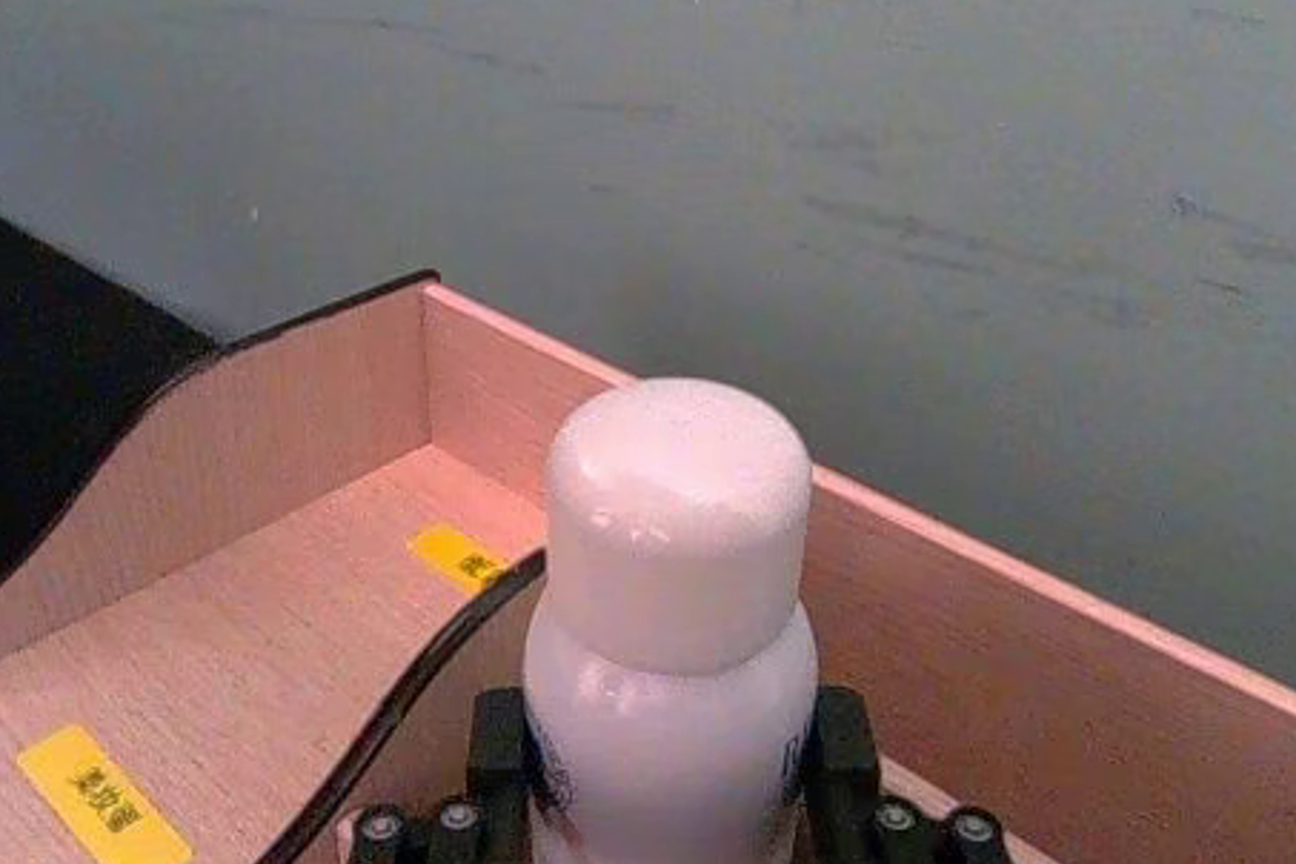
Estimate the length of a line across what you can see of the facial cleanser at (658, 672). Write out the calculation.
Real size ~ 3.8 cm
Edges: (522, 672), (816, 672)
Apparent size = 816 - 522 = 294 px
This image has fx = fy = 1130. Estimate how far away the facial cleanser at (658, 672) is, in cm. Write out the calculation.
Distance = focal length * real size / apparent size = 1130 * 3.8 / 294 = 14.6 cm
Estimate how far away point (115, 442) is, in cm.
26.8
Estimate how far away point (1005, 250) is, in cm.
29.1
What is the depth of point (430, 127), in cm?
41.5
